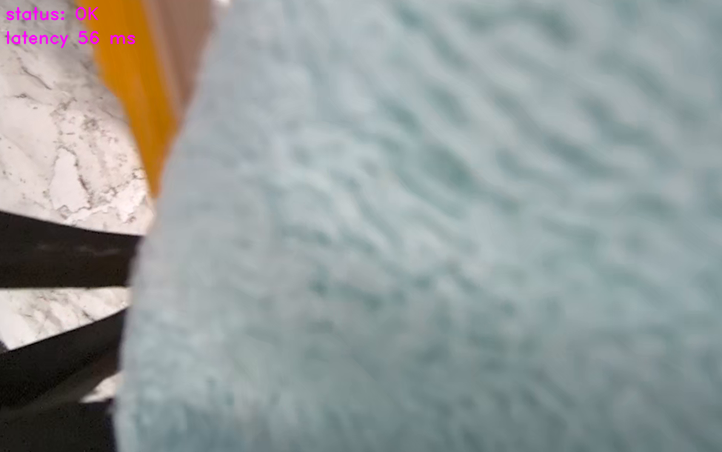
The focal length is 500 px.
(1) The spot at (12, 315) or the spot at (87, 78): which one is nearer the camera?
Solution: the spot at (87, 78)
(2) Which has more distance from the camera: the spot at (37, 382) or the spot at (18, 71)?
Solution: the spot at (18, 71)
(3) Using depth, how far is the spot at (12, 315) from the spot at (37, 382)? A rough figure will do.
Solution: 16 centimeters
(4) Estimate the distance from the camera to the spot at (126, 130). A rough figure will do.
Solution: 16 centimeters
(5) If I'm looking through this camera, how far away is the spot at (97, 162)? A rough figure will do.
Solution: 18 centimeters
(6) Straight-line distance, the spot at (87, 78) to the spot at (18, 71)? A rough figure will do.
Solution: 4 centimeters
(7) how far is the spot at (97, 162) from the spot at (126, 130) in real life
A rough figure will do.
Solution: 2 centimeters
